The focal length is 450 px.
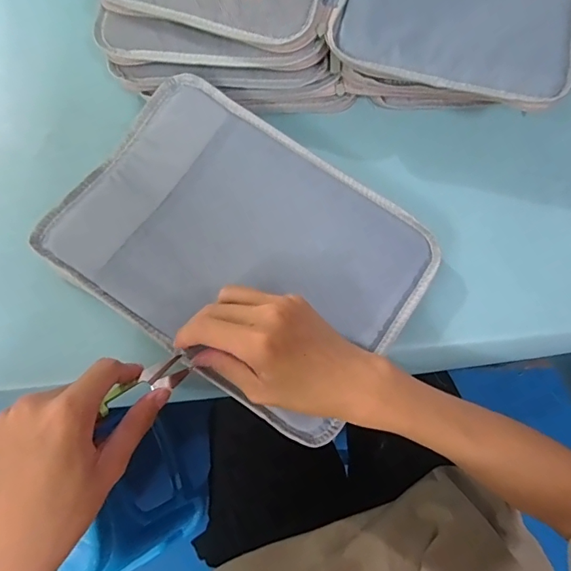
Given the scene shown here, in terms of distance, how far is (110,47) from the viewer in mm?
444

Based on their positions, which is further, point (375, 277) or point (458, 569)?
point (458, 569)

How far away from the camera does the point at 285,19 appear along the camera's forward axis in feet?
1.36

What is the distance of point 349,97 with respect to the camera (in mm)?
479

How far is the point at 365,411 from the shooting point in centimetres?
33.2

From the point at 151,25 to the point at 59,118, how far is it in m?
0.15

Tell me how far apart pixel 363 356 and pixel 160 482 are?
762mm

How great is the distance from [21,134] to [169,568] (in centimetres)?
96.7

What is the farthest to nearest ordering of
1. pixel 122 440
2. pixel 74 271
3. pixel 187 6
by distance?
pixel 187 6, pixel 74 271, pixel 122 440

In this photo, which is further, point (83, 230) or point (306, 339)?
point (83, 230)

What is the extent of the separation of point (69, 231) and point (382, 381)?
0.29 metres

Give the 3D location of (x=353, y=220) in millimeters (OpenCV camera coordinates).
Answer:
(63, -60, 416)

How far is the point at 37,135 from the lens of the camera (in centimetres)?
48.9

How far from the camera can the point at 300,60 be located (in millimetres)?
433

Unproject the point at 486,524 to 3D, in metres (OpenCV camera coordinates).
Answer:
(0.221, 0.264, 0.496)

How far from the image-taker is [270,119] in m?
0.48

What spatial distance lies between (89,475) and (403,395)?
0.22 meters

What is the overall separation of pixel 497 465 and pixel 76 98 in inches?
21.85

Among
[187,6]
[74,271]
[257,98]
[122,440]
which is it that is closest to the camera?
[122,440]

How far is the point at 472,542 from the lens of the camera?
485mm

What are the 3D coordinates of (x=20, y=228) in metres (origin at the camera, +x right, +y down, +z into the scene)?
(-0.272, -0.058, 0.462)

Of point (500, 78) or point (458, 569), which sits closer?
point (500, 78)

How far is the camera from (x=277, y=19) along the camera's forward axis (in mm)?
416
